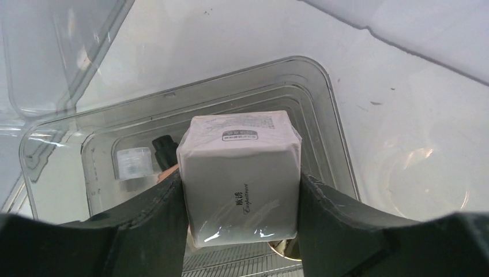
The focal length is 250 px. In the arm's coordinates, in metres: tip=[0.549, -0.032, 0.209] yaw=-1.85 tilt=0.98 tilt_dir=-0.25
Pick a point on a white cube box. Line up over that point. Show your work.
White cube box: at (238, 151)
Where the gripper would land: (243, 168)
Gap right in the picture ≈ 0.001 m
Gap up in the picture ≈ 0.009 m
Picture right, in the arm's axes = (cos(yaw), sin(yaw)) = (cos(-1.85), sin(-1.85)) = (-0.276, -0.961)
Picture up, in the arm's axes = (-sin(yaw), cos(yaw)) = (0.961, -0.276)
Move = gap right × picture right + gap up × picture up = 0.001 × (-0.276, -0.961) + 0.009 × (0.961, -0.276) = (0.008, -0.003) m
Goal = tip + move = (0.549, -0.032) + (0.008, -0.003) = (0.557, -0.035) m
Distance to move = √(0.008² + (-0.003)²) = 0.009 m
Lined up to begin with (within 0.02 m)? 0.009 < 0.02, so yes
